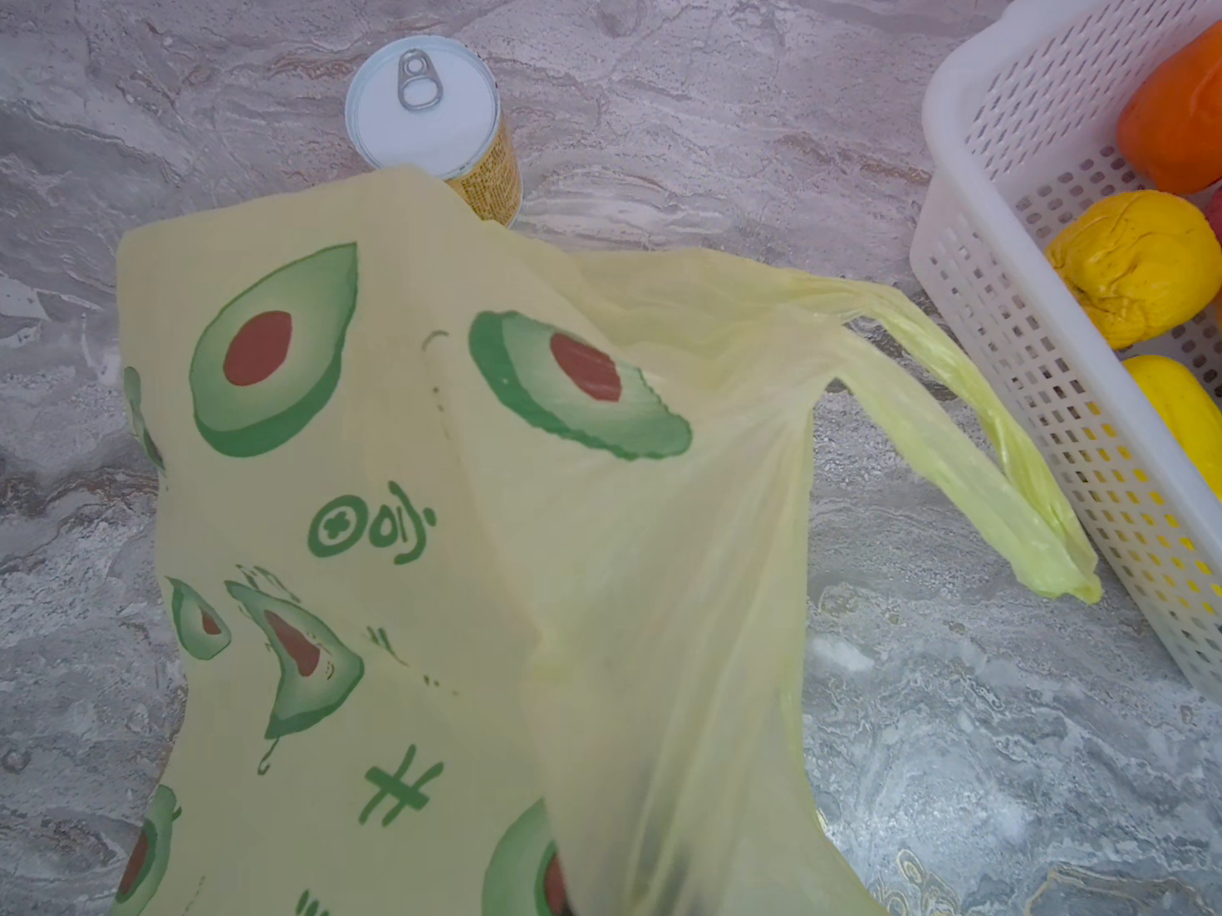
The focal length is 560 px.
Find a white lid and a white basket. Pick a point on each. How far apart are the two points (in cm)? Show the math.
White lid: pixel (437, 133), depth ~ 27.2 cm
White basket: pixel (1030, 91), depth ~ 27.6 cm
Offset in the image plane ~ 29.3 cm
Depth offset = 27.6 - 27.2 = 0.4 cm
Straight-line distance = sqrt(offset in the image plane**2 + depth offset**2) = sqrt(29.3**2 + 0.4**2) = 29.3 cm
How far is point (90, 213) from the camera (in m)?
0.328
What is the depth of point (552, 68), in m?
0.345
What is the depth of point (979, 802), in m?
0.287
